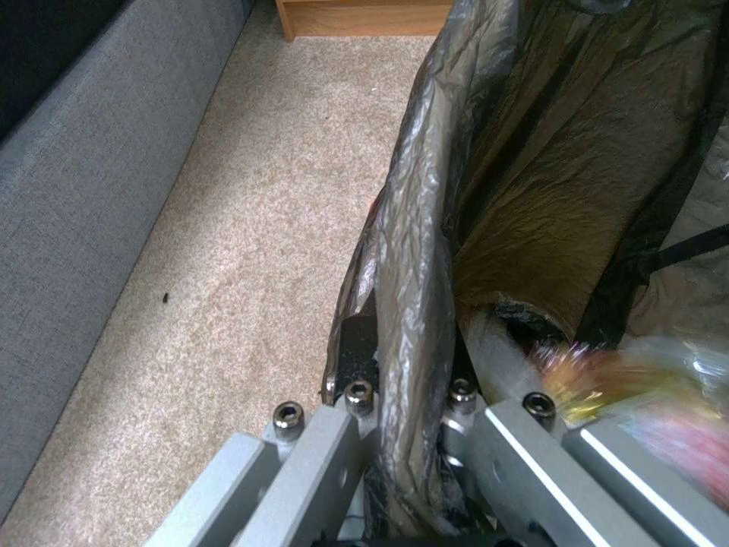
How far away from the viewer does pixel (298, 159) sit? 0.625 metres.
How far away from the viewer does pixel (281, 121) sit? 0.669 metres.
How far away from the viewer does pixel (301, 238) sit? 0.559 metres.
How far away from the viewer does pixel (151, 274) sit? 0.577 metres.
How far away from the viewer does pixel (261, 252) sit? 0.561 metres.
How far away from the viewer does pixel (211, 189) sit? 0.630 metres.
